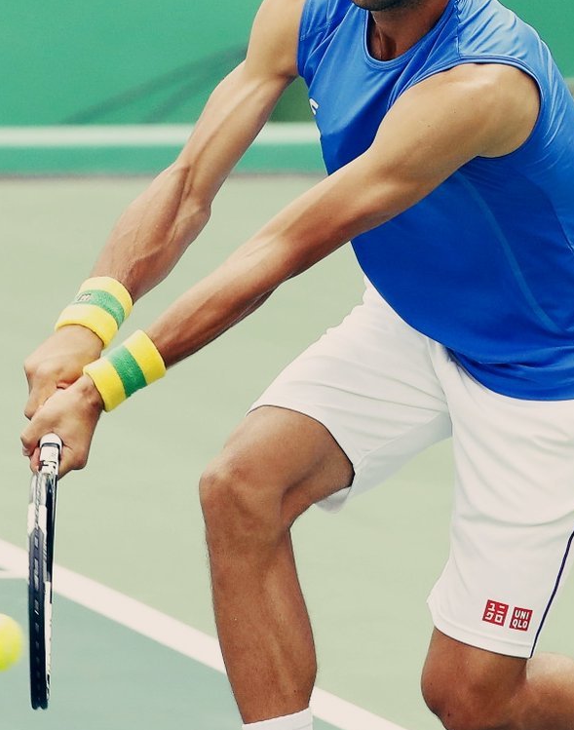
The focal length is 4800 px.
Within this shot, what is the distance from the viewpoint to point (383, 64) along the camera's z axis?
8983mm

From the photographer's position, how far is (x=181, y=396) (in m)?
17.9

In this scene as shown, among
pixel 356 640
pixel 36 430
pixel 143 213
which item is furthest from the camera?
pixel 356 640

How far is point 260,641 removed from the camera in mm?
8955

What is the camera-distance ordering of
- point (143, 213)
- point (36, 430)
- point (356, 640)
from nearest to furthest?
point (36, 430), point (143, 213), point (356, 640)

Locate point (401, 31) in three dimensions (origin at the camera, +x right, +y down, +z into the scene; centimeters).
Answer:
(21, -62, 897)

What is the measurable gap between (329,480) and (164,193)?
654 millimetres

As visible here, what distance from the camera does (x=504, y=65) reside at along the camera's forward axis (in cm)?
864

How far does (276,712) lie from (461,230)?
97cm

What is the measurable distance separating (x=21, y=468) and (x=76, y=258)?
7.61 m

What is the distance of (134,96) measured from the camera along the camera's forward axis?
104ft

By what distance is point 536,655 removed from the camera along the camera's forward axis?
9.54m

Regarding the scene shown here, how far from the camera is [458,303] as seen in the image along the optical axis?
933 cm

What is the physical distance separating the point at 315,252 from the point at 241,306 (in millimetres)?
174

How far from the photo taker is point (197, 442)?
16521mm

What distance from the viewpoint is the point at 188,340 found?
827cm

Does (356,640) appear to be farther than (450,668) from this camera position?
Yes

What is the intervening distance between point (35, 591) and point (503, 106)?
1360 millimetres

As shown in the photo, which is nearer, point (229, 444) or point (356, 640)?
point (229, 444)

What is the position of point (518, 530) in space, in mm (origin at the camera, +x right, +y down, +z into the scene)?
(446, 319, 9238)

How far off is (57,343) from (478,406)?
1237 millimetres

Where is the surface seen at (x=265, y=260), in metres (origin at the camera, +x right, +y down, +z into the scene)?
(-0.04, -0.18, 8.33)

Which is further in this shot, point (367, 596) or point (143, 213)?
point (367, 596)
